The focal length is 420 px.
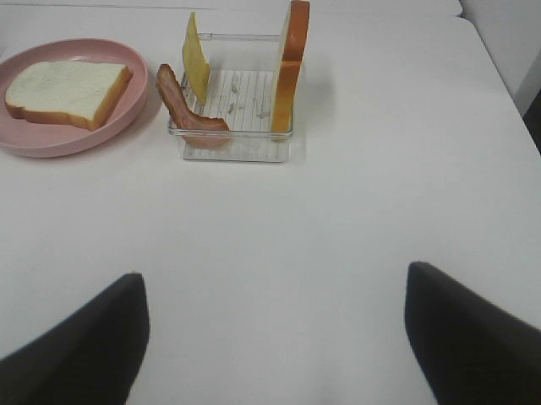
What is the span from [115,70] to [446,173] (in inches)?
16.53

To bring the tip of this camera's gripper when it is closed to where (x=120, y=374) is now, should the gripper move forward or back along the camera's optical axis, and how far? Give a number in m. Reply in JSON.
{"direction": "back", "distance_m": 0.022}

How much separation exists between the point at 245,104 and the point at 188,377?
33.0cm

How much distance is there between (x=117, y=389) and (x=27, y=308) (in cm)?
32.5

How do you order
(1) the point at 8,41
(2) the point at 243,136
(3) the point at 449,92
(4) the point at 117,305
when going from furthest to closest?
(1) the point at 8,41 > (3) the point at 449,92 > (2) the point at 243,136 > (4) the point at 117,305

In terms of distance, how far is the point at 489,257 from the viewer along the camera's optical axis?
39.7 cm

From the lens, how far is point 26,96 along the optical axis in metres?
0.508

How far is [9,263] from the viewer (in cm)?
39.3

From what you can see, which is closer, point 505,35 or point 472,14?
point 505,35

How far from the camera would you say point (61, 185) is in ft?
1.488

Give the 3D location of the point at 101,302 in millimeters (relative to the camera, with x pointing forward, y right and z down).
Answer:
(96, -38, 26)

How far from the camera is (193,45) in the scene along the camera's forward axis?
519 millimetres

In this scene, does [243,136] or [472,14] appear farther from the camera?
[472,14]

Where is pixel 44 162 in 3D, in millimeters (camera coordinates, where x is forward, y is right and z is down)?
(474, -252, -28)

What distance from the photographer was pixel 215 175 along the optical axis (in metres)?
0.464

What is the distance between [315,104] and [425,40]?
0.223m

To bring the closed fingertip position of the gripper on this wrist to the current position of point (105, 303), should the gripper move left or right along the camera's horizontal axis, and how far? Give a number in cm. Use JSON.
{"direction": "left", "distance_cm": 3.7}

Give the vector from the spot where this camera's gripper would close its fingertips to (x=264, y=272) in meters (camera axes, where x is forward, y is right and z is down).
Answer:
(0.266, -0.006, 0.047)

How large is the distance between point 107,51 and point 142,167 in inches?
8.33

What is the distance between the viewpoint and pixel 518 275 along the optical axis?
38.6 cm

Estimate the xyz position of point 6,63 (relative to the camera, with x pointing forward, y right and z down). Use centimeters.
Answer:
(54.5, -33.7, -15.8)

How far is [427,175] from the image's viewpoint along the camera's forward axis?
46.2 centimetres

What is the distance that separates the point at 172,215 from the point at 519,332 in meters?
0.378

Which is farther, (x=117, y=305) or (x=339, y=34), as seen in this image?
(x=339, y=34)

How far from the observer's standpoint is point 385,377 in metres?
0.330

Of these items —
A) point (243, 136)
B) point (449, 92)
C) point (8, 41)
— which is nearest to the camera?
point (243, 136)

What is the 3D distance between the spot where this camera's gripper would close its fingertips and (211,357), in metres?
0.247
